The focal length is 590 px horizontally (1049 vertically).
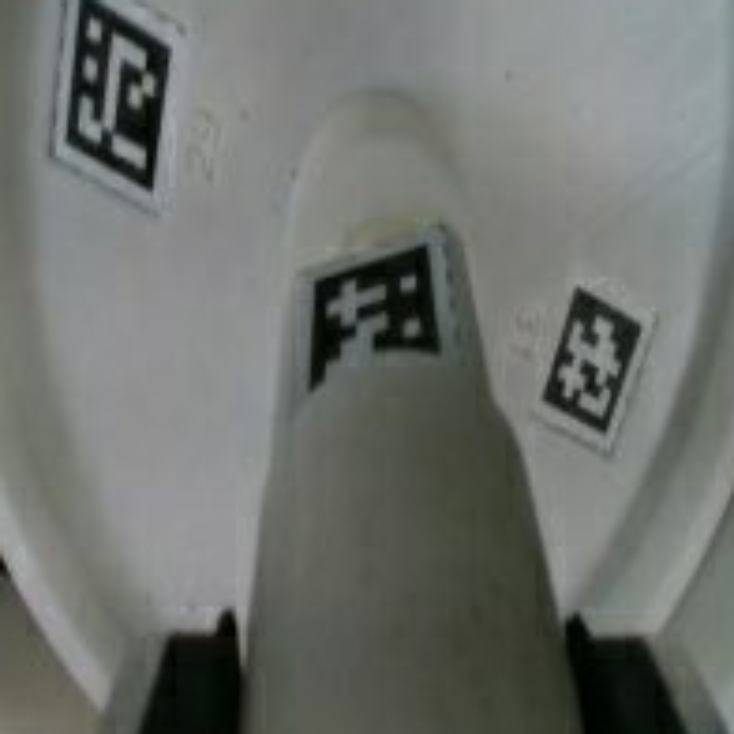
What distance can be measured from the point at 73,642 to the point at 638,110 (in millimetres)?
160

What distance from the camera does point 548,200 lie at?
0.146 meters

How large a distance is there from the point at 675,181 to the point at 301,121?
0.302ft

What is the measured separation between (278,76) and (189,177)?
25mm

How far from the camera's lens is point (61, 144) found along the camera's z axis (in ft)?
0.442

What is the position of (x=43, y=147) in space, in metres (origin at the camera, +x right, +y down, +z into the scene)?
(-0.074, -0.028, 0.134)

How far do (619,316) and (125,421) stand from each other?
12.9 centimetres

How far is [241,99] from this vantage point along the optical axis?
135mm

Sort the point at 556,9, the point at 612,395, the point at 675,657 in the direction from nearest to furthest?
the point at 675,657 < the point at 556,9 < the point at 612,395

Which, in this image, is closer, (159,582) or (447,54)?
(447,54)

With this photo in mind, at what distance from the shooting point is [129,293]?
0.474 ft

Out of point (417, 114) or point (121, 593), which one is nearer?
point (417, 114)

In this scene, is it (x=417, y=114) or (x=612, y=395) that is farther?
(x=612, y=395)

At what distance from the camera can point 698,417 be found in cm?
16.2

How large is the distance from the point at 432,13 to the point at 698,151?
0.226 ft

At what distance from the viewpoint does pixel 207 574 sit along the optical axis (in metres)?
0.166

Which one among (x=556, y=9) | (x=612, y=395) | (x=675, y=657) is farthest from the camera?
(x=612, y=395)

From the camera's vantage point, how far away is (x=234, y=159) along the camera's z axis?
0.138m

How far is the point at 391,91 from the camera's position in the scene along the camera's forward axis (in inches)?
5.39

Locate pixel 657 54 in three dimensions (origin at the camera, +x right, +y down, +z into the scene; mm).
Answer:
(68, -41, 139)

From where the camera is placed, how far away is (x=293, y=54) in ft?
0.438

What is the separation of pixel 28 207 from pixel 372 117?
8.0 cm

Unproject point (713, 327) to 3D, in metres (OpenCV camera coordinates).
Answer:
(0.091, -0.006, 0.157)
